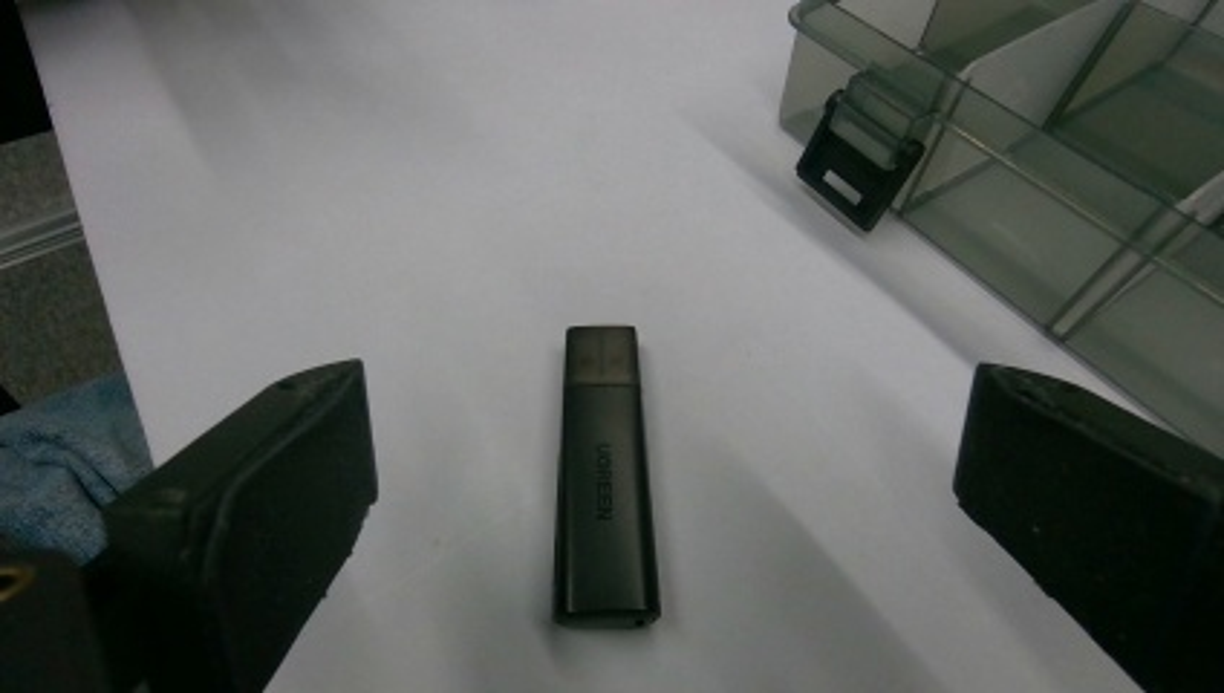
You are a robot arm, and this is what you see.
### Work out how far the USB stick is from the camera's viewpoint.
[A] 10.7 centimetres [B] 17.2 centimetres
[A] 10.7 centimetres

### How much does the USB stick measure along its longest side?
[A] 11.9 centimetres [B] 8.5 centimetres [C] 16.7 centimetres [D] 6.0 centimetres
[D] 6.0 centimetres

### How much is the width of the USB stick in cm?
1.6 centimetres

